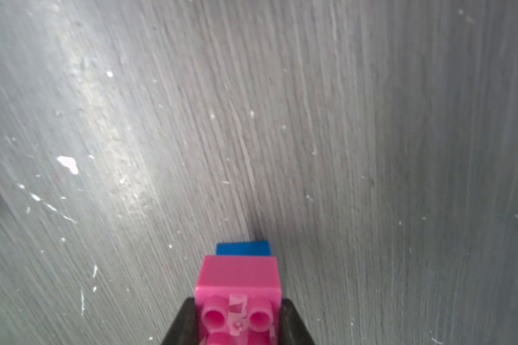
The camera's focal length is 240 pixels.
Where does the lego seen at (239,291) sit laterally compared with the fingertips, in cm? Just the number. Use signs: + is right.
-0.4
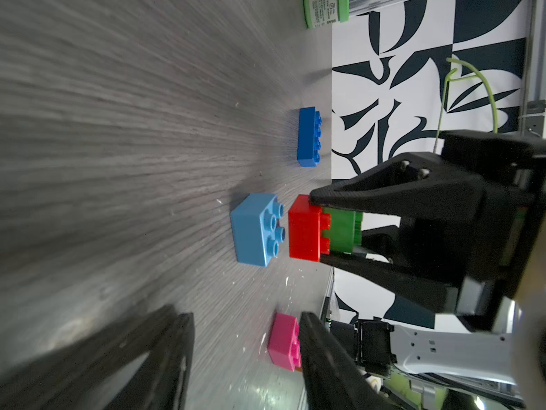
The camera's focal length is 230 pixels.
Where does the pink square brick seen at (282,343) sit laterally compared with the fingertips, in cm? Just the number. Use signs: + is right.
+3.5
